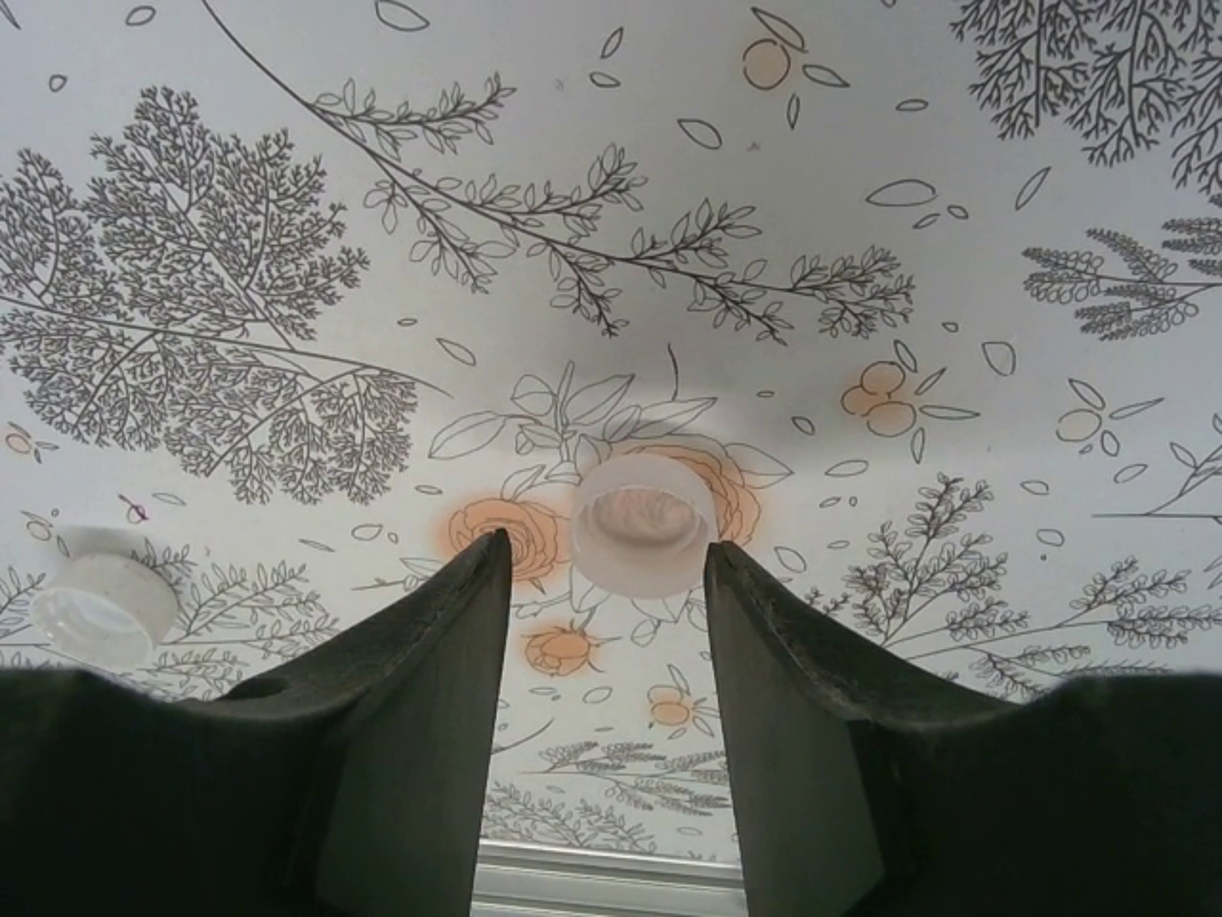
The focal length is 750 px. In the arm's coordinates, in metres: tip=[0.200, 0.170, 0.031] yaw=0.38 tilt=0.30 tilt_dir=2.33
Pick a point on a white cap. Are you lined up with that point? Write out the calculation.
White cap: at (642, 526)
Where the gripper would land: (616, 499)
Offset right in the image ≈ 0.006 m
Offset up in the image ≈ -0.012 m
Image right, in the arm's axes = (cos(yaw), sin(yaw)) = (cos(0.38), sin(0.38)) = (0.929, 0.371)
Image up, in the arm's axes = (-sin(yaw), cos(yaw)) = (-0.371, 0.929)
Move = offset right * image right + offset up * image up = 0.006 * (0.929, 0.371) + (-0.012) * (-0.371, 0.929) = (0.010, -0.009) m
New position = tip + move = (0.200, 0.170) + (0.010, -0.009) = (0.210, 0.161) m
Distance to move = sqrt(0.010^2 + (-0.009)^2) = 0.013 m
Lined up (within 0.02 m)? 0.013 < 0.02, so yes
